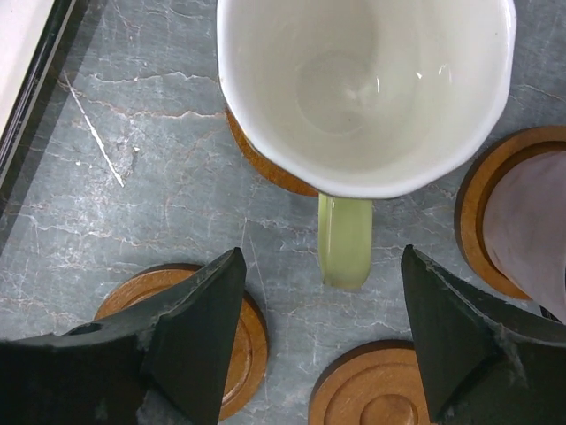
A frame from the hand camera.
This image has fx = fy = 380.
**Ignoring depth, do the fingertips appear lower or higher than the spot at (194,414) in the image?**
higher

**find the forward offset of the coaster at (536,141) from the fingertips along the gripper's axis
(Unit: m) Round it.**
0.09 metres

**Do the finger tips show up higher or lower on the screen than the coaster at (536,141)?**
lower

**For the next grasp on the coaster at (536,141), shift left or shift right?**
right

